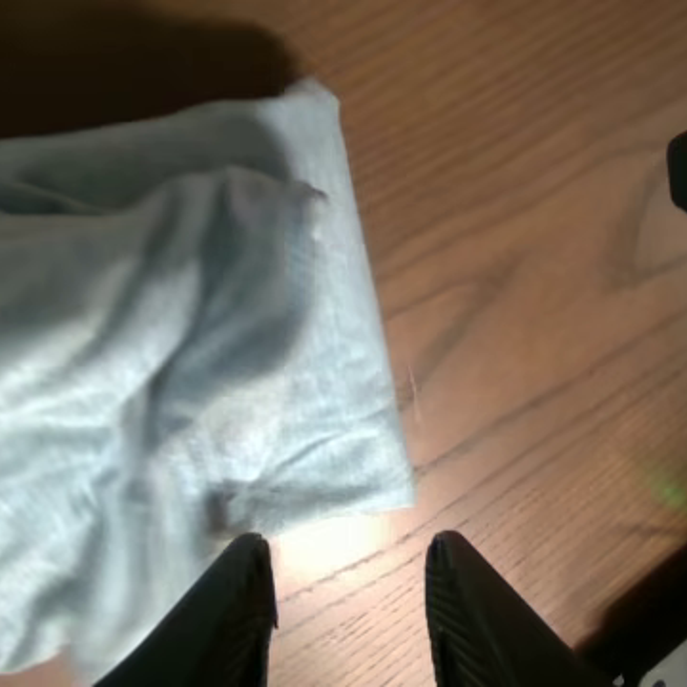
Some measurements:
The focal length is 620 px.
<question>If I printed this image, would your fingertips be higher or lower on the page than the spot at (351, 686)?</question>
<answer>higher</answer>
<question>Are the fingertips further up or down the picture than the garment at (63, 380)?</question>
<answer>down</answer>
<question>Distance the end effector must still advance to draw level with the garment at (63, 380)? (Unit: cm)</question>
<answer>about 6.9 centimetres</answer>
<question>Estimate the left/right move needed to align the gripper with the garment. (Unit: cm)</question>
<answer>left by 7.4 centimetres</answer>
